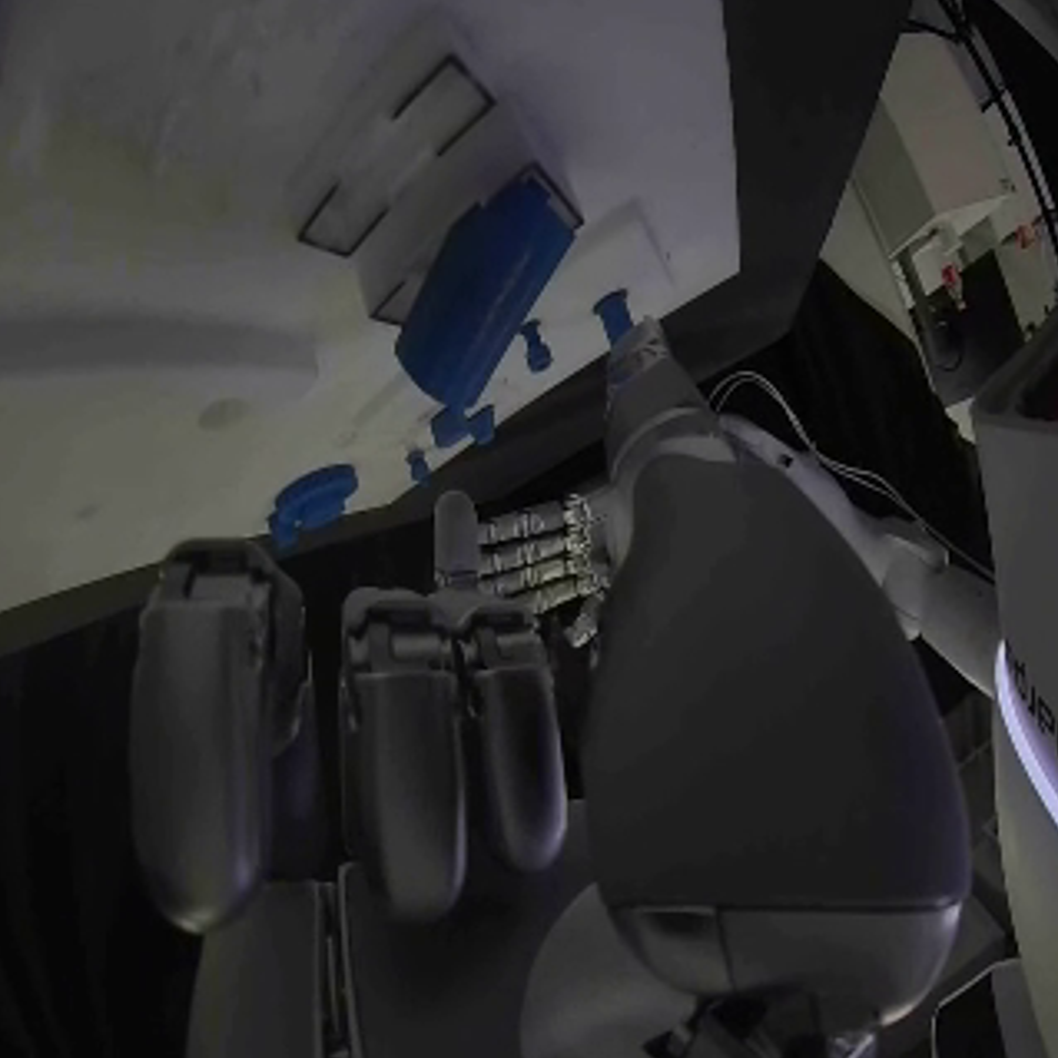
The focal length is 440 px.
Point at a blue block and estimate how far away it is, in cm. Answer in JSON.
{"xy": [482, 280], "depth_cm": 11.5}
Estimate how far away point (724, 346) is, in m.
0.49
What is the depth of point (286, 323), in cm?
13.0
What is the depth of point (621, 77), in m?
0.10
